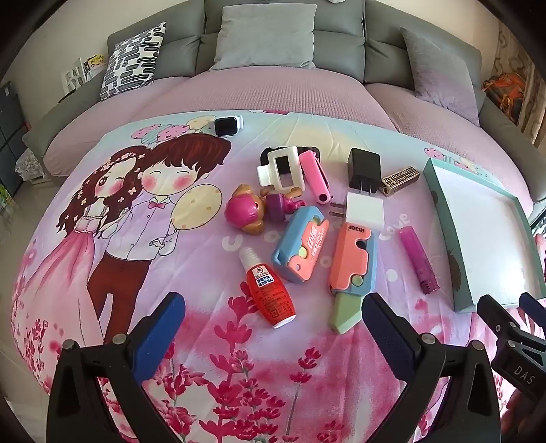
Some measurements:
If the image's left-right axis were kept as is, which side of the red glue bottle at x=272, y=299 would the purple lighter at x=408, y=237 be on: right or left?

right

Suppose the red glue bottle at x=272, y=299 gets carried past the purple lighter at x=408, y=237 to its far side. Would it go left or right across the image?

right

